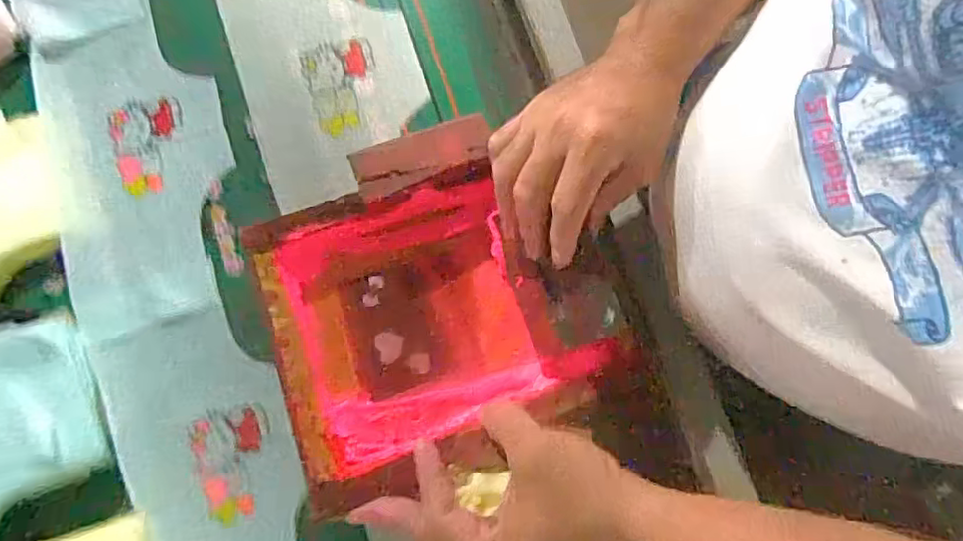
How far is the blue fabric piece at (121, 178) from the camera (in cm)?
53.2
